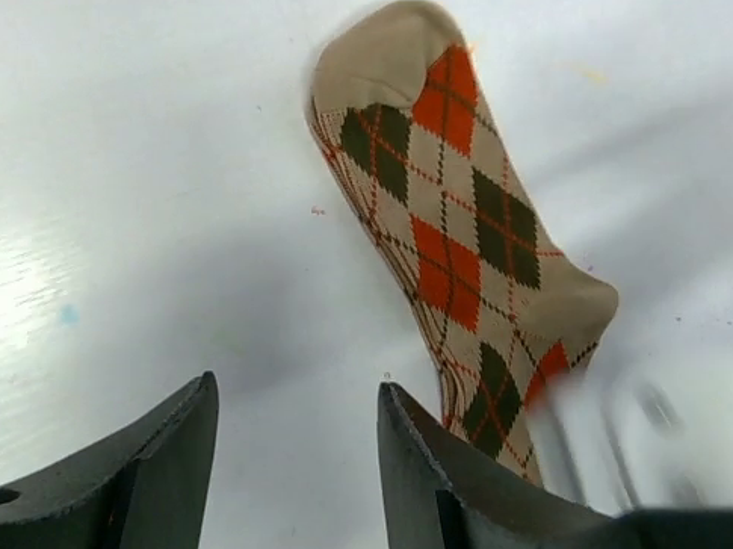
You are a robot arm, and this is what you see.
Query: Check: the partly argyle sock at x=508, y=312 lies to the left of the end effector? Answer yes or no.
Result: No.
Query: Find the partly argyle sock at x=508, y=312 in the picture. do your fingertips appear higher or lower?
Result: Lower.
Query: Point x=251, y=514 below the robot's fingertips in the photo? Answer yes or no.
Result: Yes.
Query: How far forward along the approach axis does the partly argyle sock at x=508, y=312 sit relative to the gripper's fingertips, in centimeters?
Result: ~9.6 cm.
